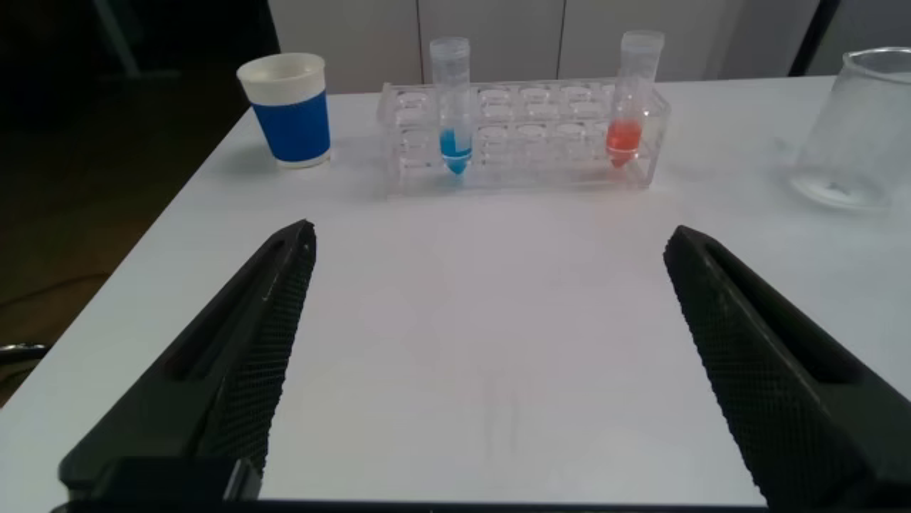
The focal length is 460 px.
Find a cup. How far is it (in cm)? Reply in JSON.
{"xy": [295, 123], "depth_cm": 43.0}
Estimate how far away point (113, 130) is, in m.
2.32
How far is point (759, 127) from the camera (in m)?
0.49
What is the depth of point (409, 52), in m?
1.30
